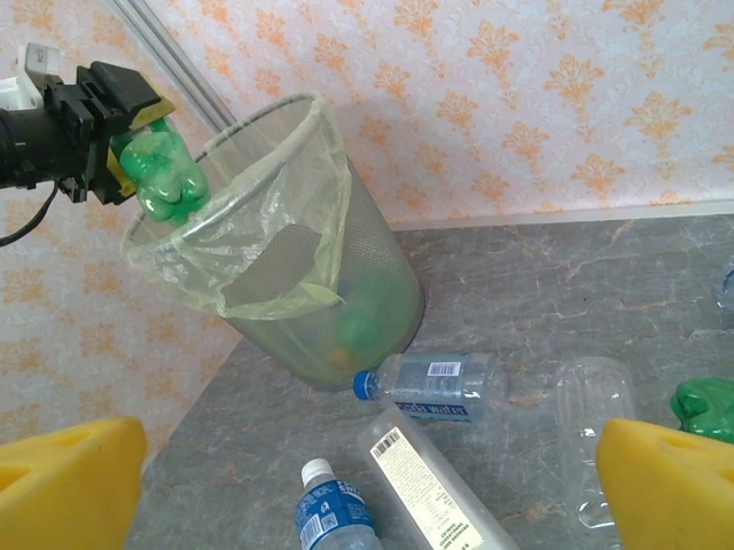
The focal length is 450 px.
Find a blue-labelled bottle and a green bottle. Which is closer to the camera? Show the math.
Blue-labelled bottle: at (431, 386), depth ≈ 42.4 cm
Green bottle: at (702, 403), depth ≈ 28.9 cm
Compare the depths: 28.9 < 42.4
Answer: green bottle
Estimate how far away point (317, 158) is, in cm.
39.8
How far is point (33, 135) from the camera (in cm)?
34.0
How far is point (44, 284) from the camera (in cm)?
62.1
